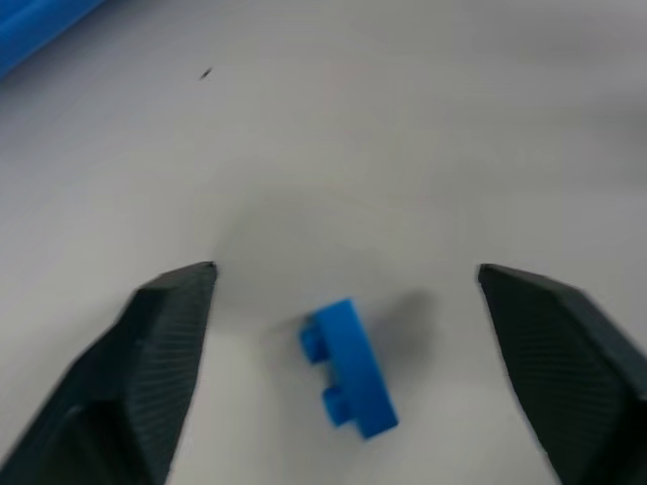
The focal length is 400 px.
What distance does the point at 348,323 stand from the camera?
9.9 centimetres

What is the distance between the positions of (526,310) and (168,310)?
0.230 ft

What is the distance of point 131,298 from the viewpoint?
0.071m

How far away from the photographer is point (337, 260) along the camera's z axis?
0.110m

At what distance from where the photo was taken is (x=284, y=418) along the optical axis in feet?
0.319

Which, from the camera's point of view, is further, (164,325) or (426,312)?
(426,312)

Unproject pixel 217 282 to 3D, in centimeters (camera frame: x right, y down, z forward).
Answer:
(-2.7, 1.0, 10.5)

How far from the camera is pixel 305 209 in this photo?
0.368 feet

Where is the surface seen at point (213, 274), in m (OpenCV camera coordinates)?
(-0.027, 0.008, 0.100)

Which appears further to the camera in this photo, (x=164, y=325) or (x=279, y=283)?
(x=279, y=283)

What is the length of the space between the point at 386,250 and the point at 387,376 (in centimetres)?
3.4

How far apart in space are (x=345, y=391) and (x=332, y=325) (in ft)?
0.052

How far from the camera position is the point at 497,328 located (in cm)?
9.3

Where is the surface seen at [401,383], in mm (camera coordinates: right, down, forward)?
(20, 36, 102)

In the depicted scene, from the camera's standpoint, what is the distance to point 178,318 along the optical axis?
7.5cm

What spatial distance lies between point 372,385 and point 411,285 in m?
0.030

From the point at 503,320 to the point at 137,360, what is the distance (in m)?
0.075

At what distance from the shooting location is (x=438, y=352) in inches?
4.10

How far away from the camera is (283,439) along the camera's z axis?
0.312ft

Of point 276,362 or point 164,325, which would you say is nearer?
point 164,325

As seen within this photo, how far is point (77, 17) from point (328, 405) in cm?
11.6
